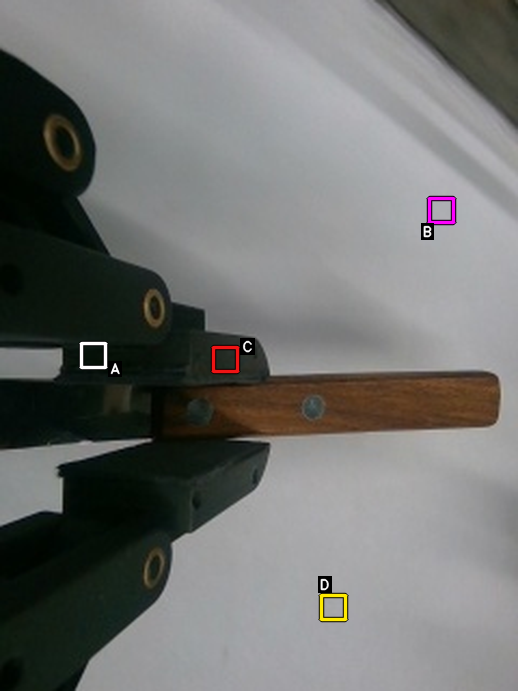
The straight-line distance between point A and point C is 22 mm.
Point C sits 83 mm from the camera.
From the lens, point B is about 186 mm away.
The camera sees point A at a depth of 76 mm.
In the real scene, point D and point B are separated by 160 mm, point to point.
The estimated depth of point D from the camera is 176 mm.
